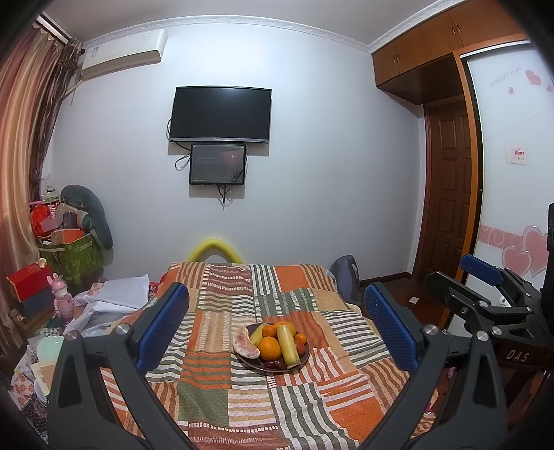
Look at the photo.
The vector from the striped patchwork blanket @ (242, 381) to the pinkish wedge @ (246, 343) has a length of 3.7 inches.
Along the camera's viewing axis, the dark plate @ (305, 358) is 17.4 inches out.
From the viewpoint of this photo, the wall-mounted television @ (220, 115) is 52.5 inches away.
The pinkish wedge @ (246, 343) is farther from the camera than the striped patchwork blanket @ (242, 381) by 2.9 inches.
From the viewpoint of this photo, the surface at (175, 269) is 32.5 inches away.
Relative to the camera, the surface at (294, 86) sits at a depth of 58.4 inches.
